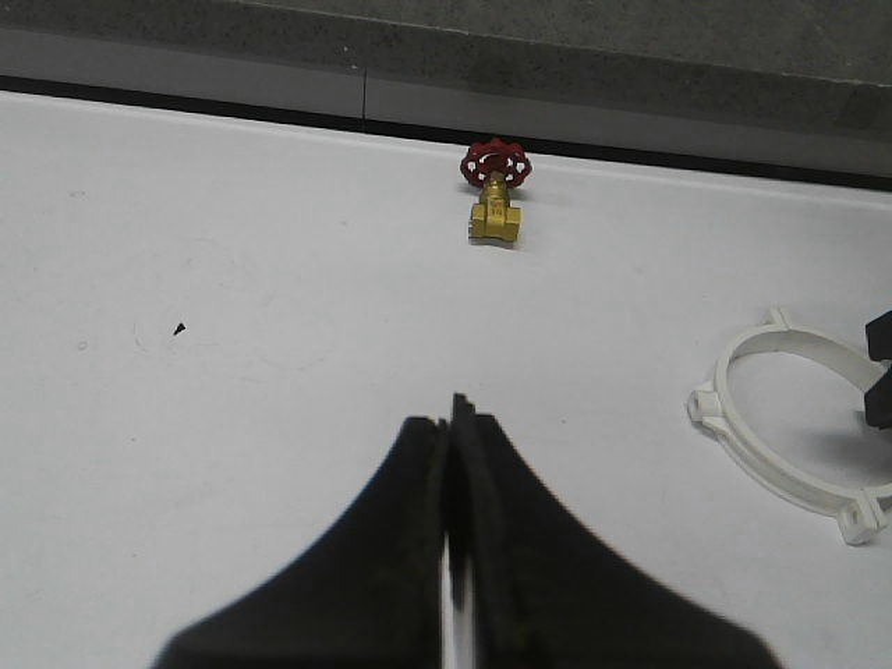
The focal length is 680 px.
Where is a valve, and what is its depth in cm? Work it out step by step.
Location: (496, 166)
Opposite edges: (488, 238), (499, 139)
Apparent span = sqrt((499 - 488)**2 + (238 - 139)**2) = 100 px
Physical span ~ 7.3 cm
Distance = focal length * physical span / apparent span = 680 * 7.3 / 100 = 49.6 cm
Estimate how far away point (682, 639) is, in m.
0.060
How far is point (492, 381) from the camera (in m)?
0.404
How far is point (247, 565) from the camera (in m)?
0.316
